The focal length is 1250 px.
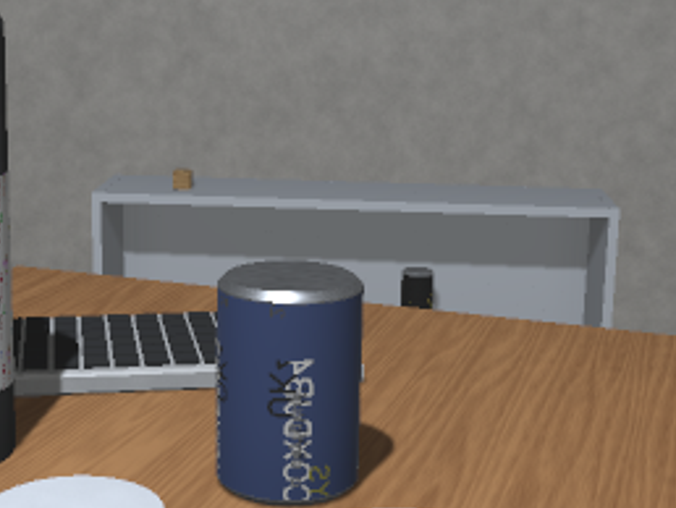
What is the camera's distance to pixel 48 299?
982mm

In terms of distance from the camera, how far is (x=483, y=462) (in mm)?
689

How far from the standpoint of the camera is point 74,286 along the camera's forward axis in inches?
40.30

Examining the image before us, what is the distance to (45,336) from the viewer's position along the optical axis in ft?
2.72

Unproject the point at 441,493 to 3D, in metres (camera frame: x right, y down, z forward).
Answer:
(0.052, 0.122, 0.647)

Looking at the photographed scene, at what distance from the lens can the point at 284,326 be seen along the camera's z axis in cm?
59.9

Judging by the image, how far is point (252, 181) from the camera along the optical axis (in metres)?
2.10

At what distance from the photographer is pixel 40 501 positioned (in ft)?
2.00

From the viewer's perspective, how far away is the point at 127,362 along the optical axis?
0.78 m

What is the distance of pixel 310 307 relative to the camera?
0.60 metres
